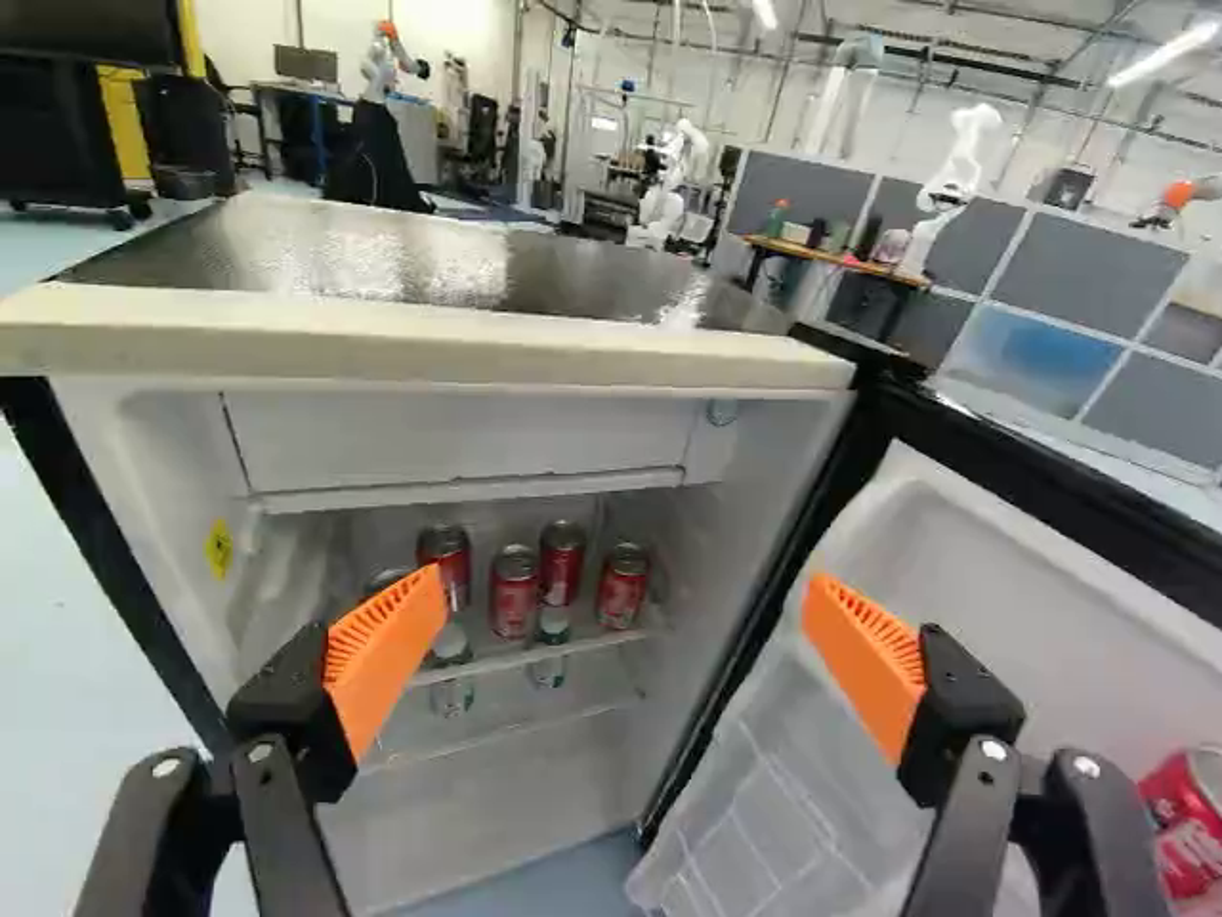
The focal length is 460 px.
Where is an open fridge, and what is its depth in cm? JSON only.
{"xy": [461, 425], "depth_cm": 32.6}
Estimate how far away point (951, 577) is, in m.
0.287
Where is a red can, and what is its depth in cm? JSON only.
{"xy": [512, 593], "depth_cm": 49.3}
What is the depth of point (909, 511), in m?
0.295
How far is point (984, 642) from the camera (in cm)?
27.7
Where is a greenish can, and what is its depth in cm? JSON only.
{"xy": [453, 700], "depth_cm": 60.4}
